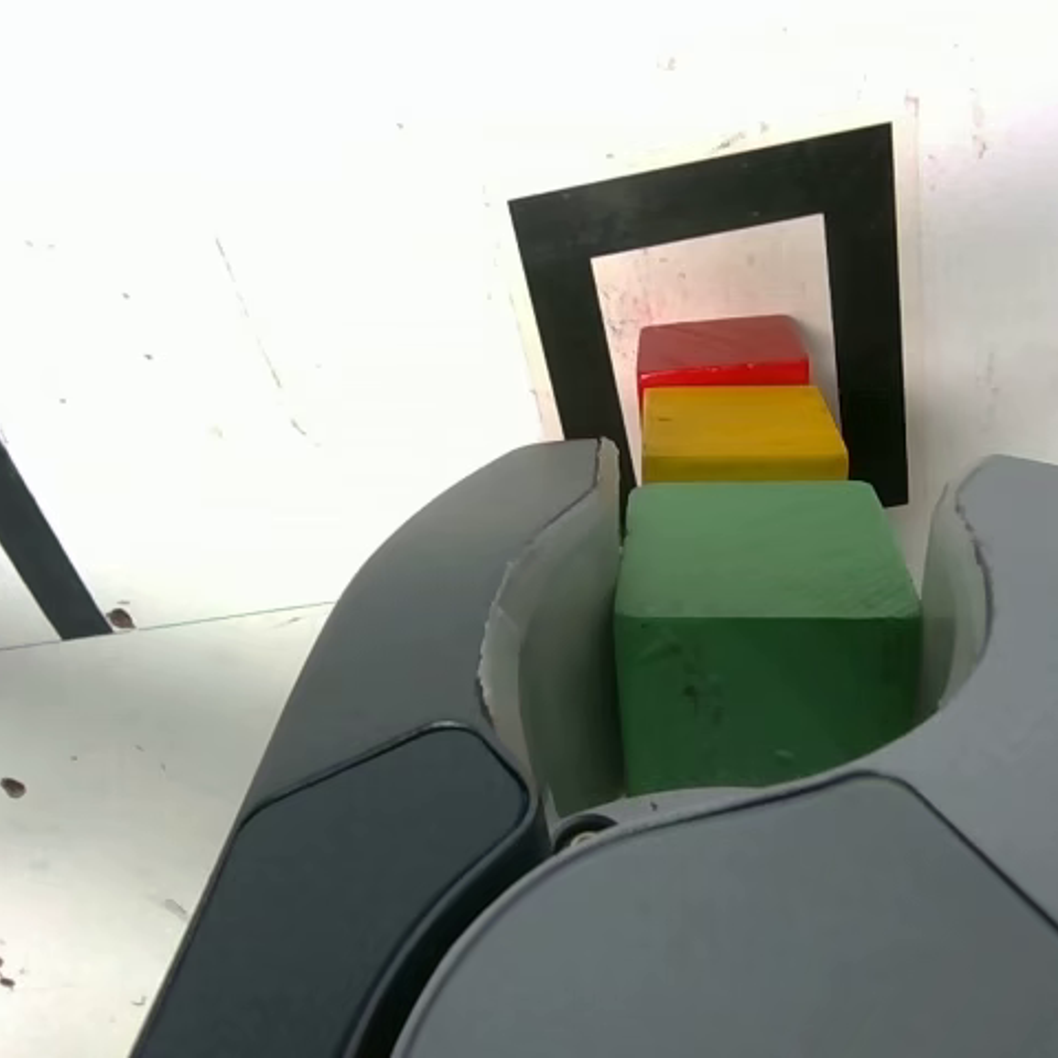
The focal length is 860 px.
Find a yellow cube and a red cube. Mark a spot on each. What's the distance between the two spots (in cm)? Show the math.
Yellow cube: at (704, 430), depth ≈ 17.9 cm
Red cube: at (752, 351), depth ≈ 20.8 cm
Gap in the image plane ≈ 2.7 cm
Depth gap = 20.8 − 17.9 = 2.9 cm
Distance = √(gap in the image plane² + depth gap²) = √(2.7² + 2.9²) = 4.0 cm
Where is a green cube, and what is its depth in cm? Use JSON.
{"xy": [768, 627], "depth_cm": 10.9}
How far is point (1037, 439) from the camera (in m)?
0.25
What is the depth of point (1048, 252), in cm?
22.2
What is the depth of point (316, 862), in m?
0.06
